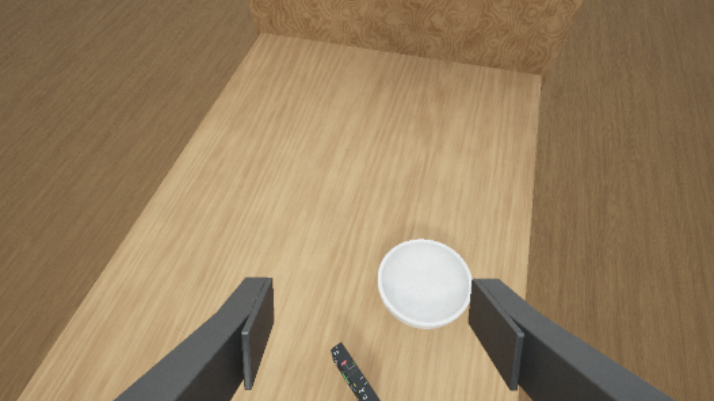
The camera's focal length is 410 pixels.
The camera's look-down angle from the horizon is 55 deg.
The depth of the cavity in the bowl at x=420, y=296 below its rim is 4 centimeters.
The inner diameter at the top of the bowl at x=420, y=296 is 10 centimeters.
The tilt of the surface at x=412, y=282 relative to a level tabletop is 0 deg.
